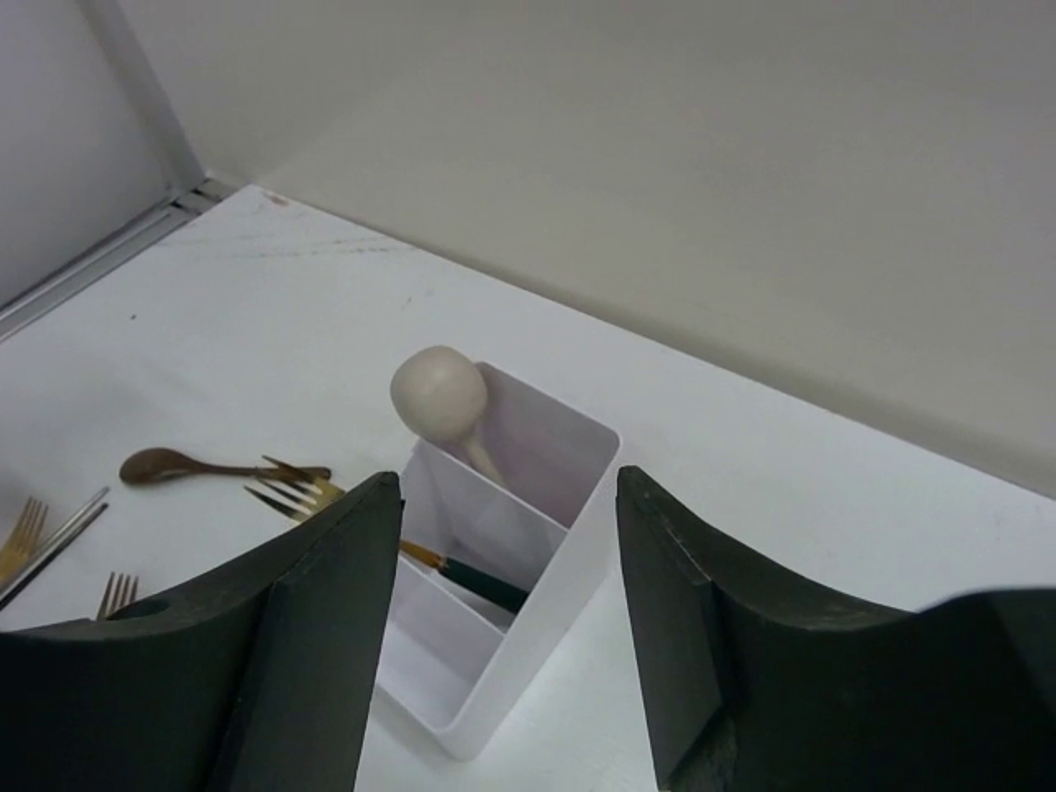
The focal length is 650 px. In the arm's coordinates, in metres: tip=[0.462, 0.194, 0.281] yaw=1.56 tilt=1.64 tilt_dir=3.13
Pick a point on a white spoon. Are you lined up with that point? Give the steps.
White spoon: pixel (438, 388)
Going straight down, the gripper lands at: (543, 778)
Error right in the picture ≈ -0.043 m
Error up in the picture ≈ 0.129 m
Picture right, in the arm's axes = (cos(yaw), sin(yaw)) = (cos(1.56), sin(1.56)) = (0.011, 1.000)
Picture up, in the arm's axes = (-sin(yaw), cos(yaw)) = (-1.000, 0.011)
Move = error right × picture right + error up × picture up = -0.043 × (0.011, 1.000) + 0.129 × (-1.000, 0.011) = (-0.129, -0.042) m
New position = tip + move = (0.462, 0.194) + (-0.129, -0.042) = (0.333, 0.152) m
Length of the move = √((-0.129)² + (-0.042)²) = 0.136 m
Lined up (within 0.02 m)? 0.136 ≥ 0.02, so no
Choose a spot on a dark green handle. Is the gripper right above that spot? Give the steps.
Dark green handle: pixel (504, 594)
Going straight down, the gripper lands at: (543, 778)
Error right in the picture ≈ -0.019 m
Error up in the picture ≈ 0.079 m
Picture right, in the arm's axes = (cos(yaw), sin(yaw)) = (cos(1.56), sin(1.56)) = (0.011, 1.000)
Picture up, in the arm's axes = (-sin(yaw), cos(yaw)) = (-1.000, 0.011)
Move = error right × picture right + error up × picture up = -0.019 × (0.011, 1.000) + 0.079 × (-1.000, 0.011) = (-0.079, -0.018) m
New position = tip + move = (0.462, 0.194) + (-0.079, -0.018) = (0.383, 0.176) m
Length of the move = √((-0.079)² + (-0.018)²) = 0.081 m
Lined up (within 0.02 m)? 0.081 ≥ 0.02, so no
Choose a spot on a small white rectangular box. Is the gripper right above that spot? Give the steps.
Small white rectangular box: pixel (459, 660)
Going straight down, the gripper lands at: (543, 778)
Error right in the picture ≈ -0.045 m
Error up in the picture ≈ 0.054 m
Picture right, in the arm's axes = (cos(yaw), sin(yaw)) = (cos(1.56), sin(1.56)) = (0.011, 1.000)
Picture up, in the arm's axes = (-sin(yaw), cos(yaw)) = (-1.000, 0.011)
Move = error right × picture right + error up × picture up = -0.045 × (0.011, 1.000) + 0.054 × (-1.000, 0.011) = (-0.054, -0.044) m
New position = tip + move = (0.462, 0.194) + (-0.054, -0.044) = (0.408, 0.150) m
Length of the move = √((-0.054)² + (-0.044)²) = 0.070 m
Lined up (within 0.02 m)? 0.070 ≥ 0.02, so no
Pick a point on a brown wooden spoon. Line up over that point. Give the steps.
Brown wooden spoon: pixel (152, 466)
Going straight down, the gripper lands at: (543, 778)
Error right in the picture ≈ -0.279 m
Error up in the picture ≈ 0.199 m
Picture right, in the arm's axes = (cos(yaw), sin(yaw)) = (cos(1.56), sin(1.56)) = (0.011, 1.000)
Picture up, in the arm's axes = (-sin(yaw), cos(yaw)) = (-1.000, 0.011)
Move = error right × picture right + error up × picture up = -0.279 × (0.011, 1.000) + 0.199 × (-1.000, 0.011) = (-0.202, -0.277) m
New position = tip + move = (0.462, 0.194) + (-0.202, -0.277) = (0.260, -0.083) m
Length of the move = √((-0.202)² + (-0.277)²) = 0.343 m
Lined up already (within 0.02 m)? 0.343 ≥ 0.02, so no
